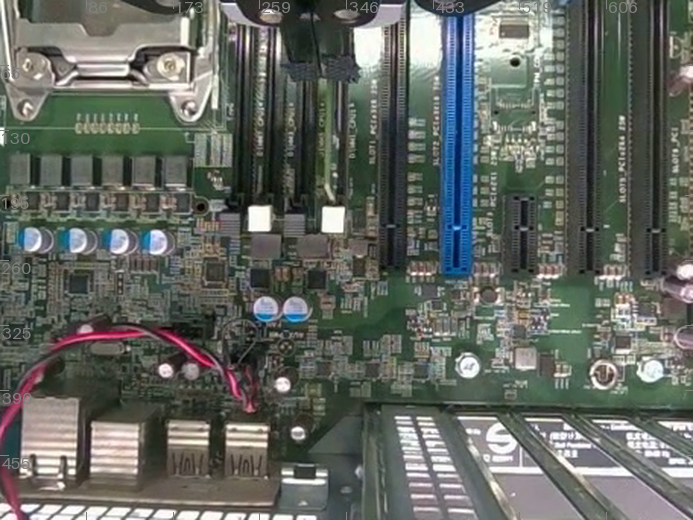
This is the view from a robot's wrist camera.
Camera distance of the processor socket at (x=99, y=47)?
approximately 19.2 cm
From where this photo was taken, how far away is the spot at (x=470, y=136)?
approximately 18.7 cm
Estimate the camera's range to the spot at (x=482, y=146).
approximately 19.5 cm
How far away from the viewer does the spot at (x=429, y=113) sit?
approximately 19.5 cm
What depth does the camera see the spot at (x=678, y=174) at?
approximately 19.3 cm
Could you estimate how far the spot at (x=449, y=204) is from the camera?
approximately 18.8 cm
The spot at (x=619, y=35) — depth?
approximately 19.3 cm
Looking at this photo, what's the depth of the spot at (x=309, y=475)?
approximately 17.1 cm
